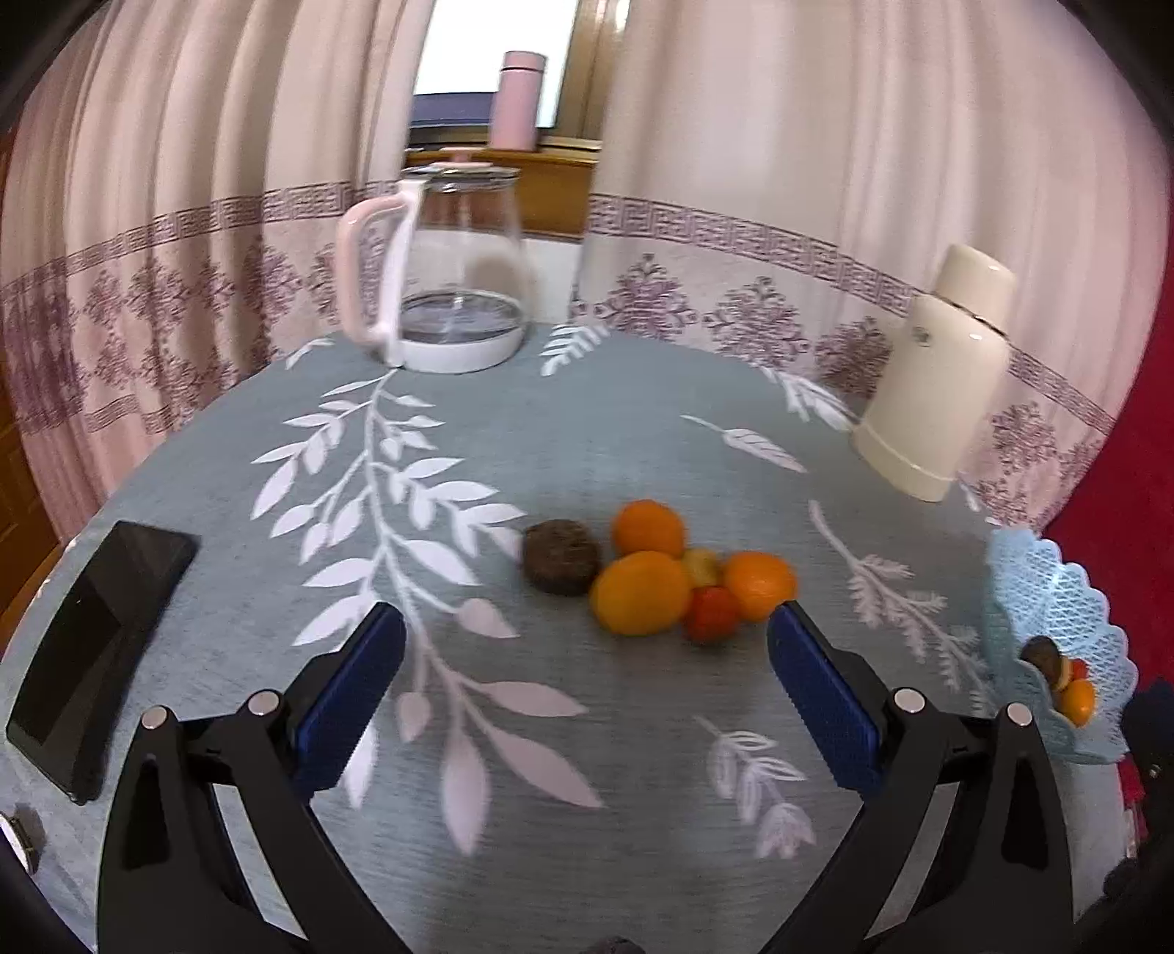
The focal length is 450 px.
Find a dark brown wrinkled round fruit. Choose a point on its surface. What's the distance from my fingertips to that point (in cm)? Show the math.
Where the fingertips would meet: at (582, 599), depth ≈ 13.1 cm
Dark brown wrinkled round fruit: at (560, 551), depth ≈ 21.2 cm
Forward = object depth − fingertip depth = 21.2 − 13.1 = 8.1 cm
Right of the fingertips ≈ -1.1 cm
Down from the fingertips ≈ -0.2 cm
Total distance = √(forward² + right² + down²) = √(8.1² + (-1.1)² + (-0.2)²) = 8.2 cm
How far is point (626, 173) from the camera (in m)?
0.42
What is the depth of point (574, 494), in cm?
27.7
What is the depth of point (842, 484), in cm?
33.9
